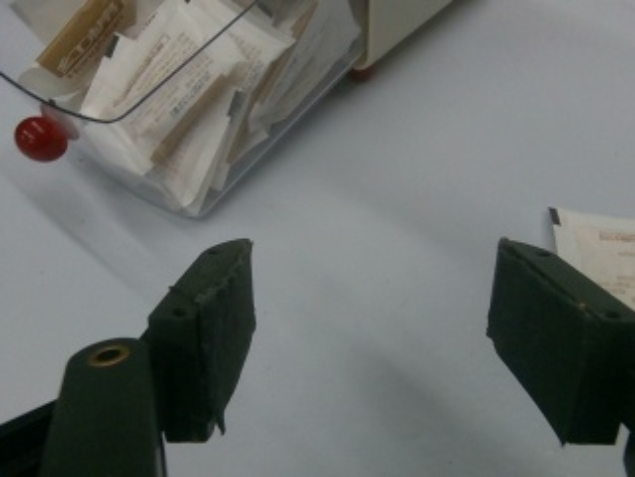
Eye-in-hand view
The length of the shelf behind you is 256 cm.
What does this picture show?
It shows a gripper's dark fingers over a pale surface, with a clear container of paper packets at the upper left and a loose packet at the right.
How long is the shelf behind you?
The shelf behind me is 256 cm long.
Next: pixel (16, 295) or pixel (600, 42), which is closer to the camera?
Pretty sure it's pixel (16, 295).
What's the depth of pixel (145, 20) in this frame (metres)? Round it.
Close to 0.18 metres.
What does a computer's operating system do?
It manages the computer's hardware and lets other programs run on it.
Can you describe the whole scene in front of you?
Two dark gripper fingers reach over a plain, pale surface from the lower left and lower right. At the upper left is a clear drawer-like container with a red knob, filled with paper packets. Another packet lies on the surface at the right edge, partly behind a gripper finger.
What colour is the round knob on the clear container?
Shiny red
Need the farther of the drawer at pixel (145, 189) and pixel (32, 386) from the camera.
It's the drawer at pixel (145, 189).
